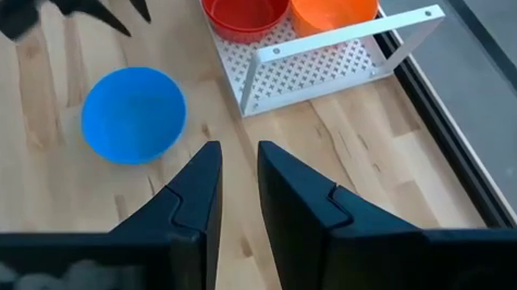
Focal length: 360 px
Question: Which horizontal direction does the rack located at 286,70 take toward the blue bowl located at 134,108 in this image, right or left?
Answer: Left.

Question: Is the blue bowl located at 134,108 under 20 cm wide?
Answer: Yes.

